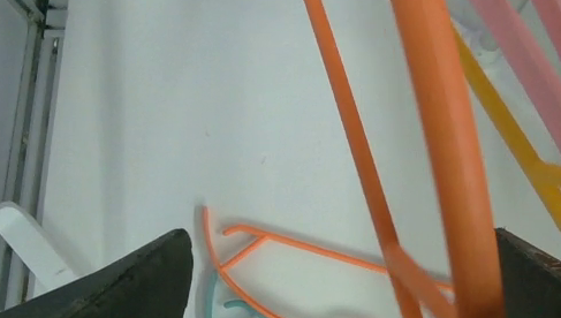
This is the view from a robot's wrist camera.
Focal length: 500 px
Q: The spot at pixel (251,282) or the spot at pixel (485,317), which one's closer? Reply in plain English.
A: The nearer to the camera, of the spot at pixel (485,317) and the spot at pixel (251,282), is the spot at pixel (485,317).
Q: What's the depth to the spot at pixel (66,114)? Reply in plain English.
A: The image puts the spot at pixel (66,114) at a depth of 610 mm.
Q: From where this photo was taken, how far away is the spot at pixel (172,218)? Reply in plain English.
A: From where the picture was taken, the spot at pixel (172,218) is about 556 mm away.
